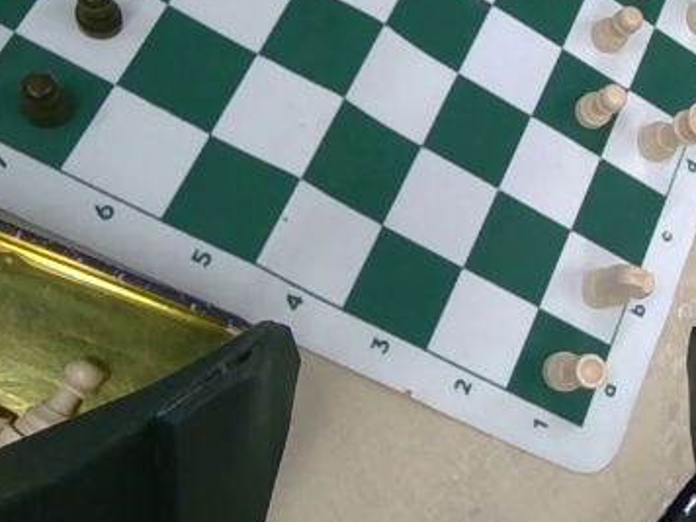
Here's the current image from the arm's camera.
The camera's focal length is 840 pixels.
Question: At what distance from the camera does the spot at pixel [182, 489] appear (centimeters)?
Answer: 11.0 cm

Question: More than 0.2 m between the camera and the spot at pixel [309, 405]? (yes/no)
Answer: yes

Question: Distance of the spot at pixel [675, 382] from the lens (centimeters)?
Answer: 35.5 cm

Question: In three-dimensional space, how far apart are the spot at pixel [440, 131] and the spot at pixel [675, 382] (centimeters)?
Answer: 15.1 cm

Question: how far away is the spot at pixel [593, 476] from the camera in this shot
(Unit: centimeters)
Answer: 34.4 cm

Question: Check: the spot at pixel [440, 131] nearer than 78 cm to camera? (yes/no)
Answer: yes

